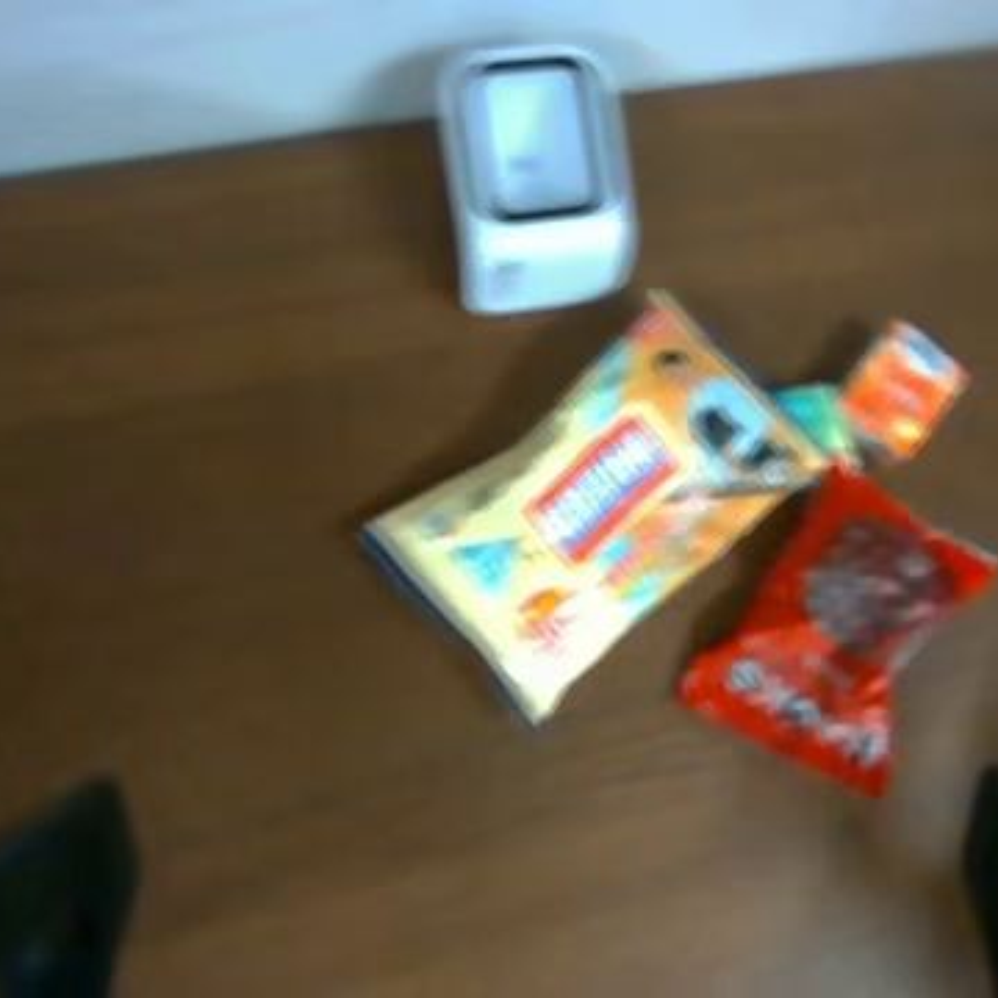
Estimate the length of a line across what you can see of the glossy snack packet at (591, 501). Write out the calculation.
Real size ≈ 20.8 cm
Opposite edges: (453, 624), (739, 370)
Size in pixels = √((739 − 453)² + (624 − 370)²) = 383 px
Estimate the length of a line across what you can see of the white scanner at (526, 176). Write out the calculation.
Real size ≈ 10.0 cm
Opposite edges: (450, 187), (628, 163)
Size in pixels = √((628 − 450)² + (187 − 163)²) = 180 px
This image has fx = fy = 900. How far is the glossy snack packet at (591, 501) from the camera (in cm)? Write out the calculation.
Distance from the camera = focal length × real size / size in pixels = 900 × 20.8 / 383 = 48.9 cm
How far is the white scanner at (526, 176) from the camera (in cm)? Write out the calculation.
Distance from the camera = focal length × real size / size in pixels = 900 × 10.0 / 180 = 50.0 cm
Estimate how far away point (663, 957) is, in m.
0.466
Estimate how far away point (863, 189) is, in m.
0.599
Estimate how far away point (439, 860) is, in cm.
46.2
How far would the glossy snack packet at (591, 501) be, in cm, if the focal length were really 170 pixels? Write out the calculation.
Distance from the camera = focal length × real size / size in pixels = 170 × 20.8 / 383 = 9.2 cm
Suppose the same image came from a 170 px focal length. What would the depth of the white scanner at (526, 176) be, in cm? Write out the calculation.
Distance from the camera = focal length × real size / size in pixels = 170 × 10.0 / 180 = 9.4 cm
